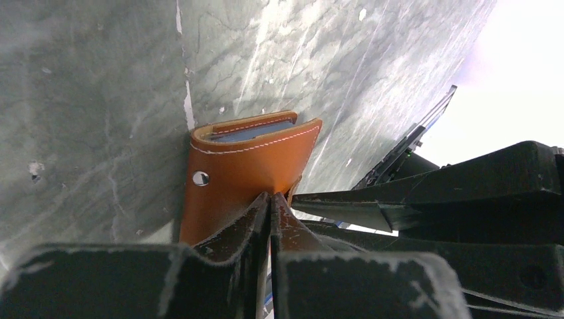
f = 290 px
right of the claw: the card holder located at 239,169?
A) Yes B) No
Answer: B)
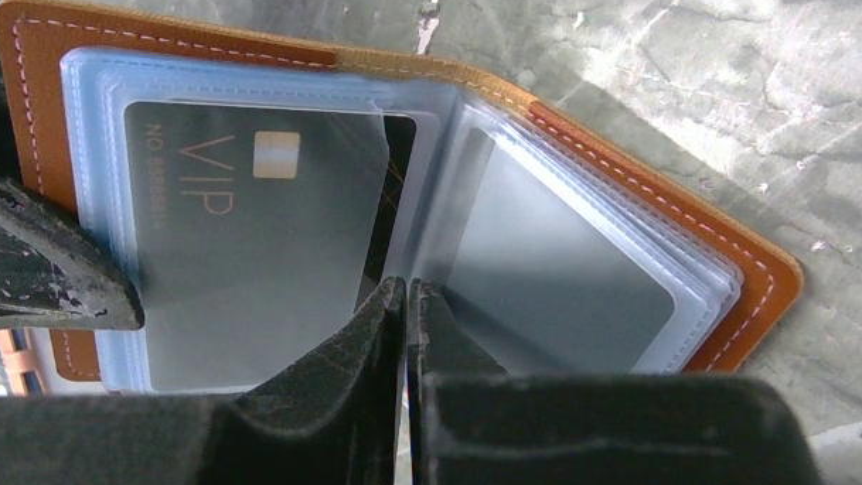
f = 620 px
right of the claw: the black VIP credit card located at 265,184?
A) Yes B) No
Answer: B)
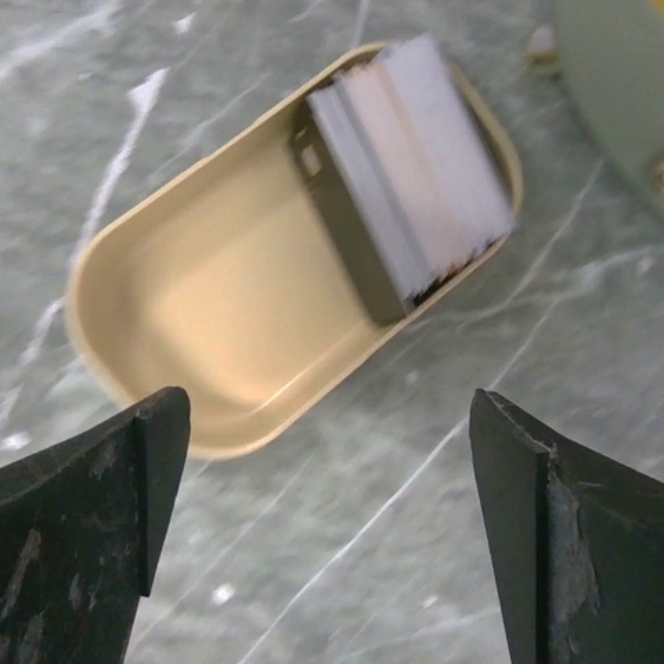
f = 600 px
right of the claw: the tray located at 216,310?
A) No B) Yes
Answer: A)
